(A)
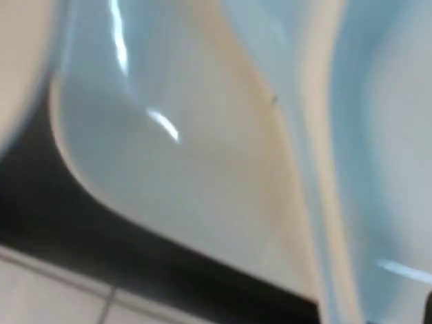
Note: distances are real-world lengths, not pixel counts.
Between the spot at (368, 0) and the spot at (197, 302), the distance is 4.9 in.
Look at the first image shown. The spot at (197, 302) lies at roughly 9.3 in from the camera.
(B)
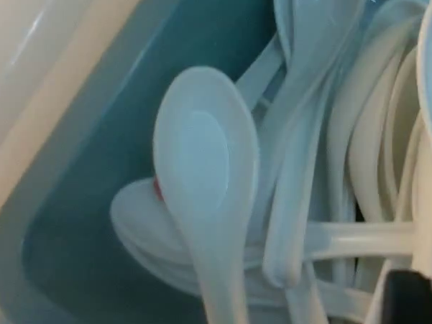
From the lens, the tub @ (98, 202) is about 10.3 in away.
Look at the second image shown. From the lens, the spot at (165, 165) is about 9.6 in away.
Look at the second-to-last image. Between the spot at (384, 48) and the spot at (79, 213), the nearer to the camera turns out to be the spot at (384, 48).
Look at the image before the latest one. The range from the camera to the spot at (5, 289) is 9.8 in.
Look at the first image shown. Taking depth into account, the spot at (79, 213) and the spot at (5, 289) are 1.9 in apart.
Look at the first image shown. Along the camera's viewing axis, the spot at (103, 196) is 8.1 in out.
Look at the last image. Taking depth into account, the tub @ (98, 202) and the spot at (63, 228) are 0.7 in apart.
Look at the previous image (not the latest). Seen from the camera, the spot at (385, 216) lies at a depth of 8.4 in.
